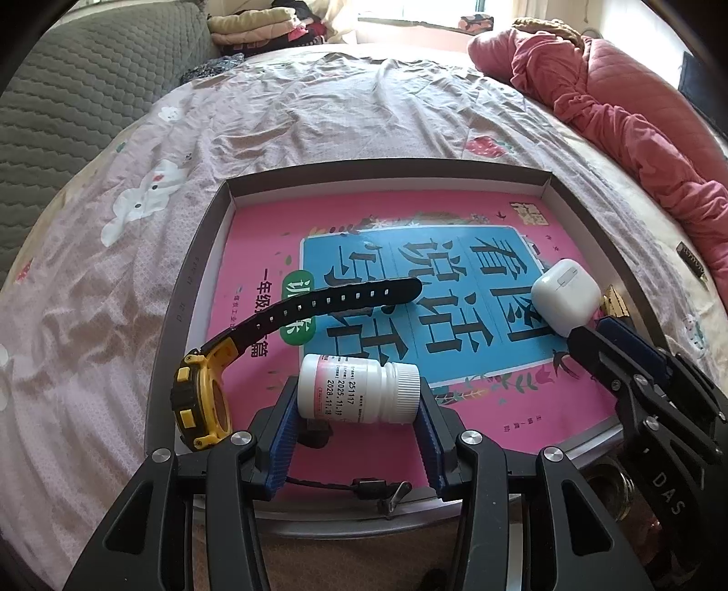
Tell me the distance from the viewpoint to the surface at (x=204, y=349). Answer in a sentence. The surface at (x=204, y=349) lies at roughly 10.8 cm from the camera.
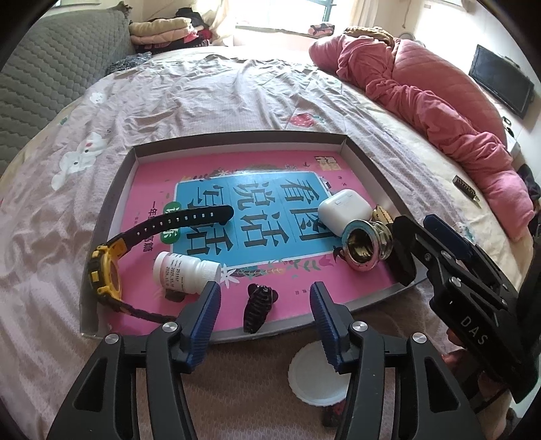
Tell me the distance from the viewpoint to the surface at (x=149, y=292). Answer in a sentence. The surface at (x=149, y=292) lies at roughly 14.1 cm from the camera.
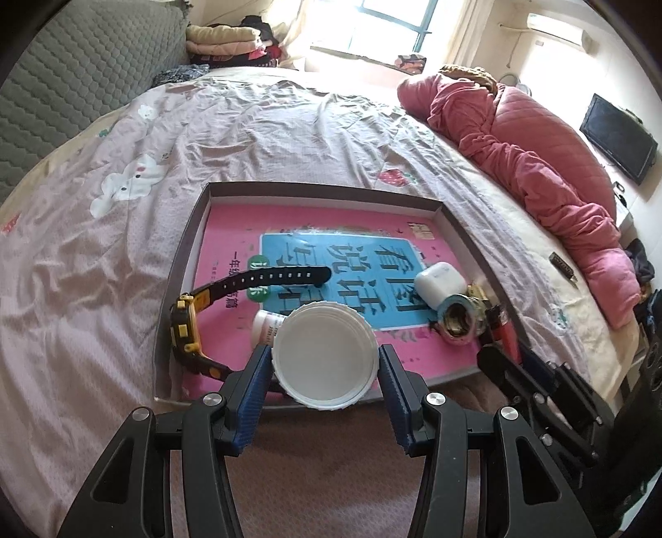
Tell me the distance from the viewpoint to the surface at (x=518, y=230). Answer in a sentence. The surface at (x=518, y=230) lies at roughly 43.2 cm from the camera.
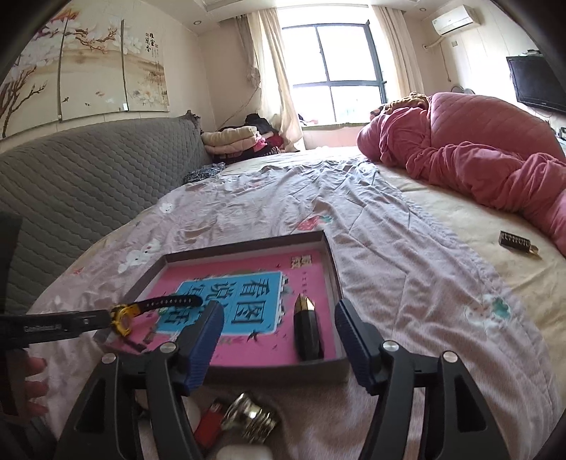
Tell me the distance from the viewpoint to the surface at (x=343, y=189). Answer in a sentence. The surface at (x=343, y=189) lies at roughly 59.0 cm from the camera.
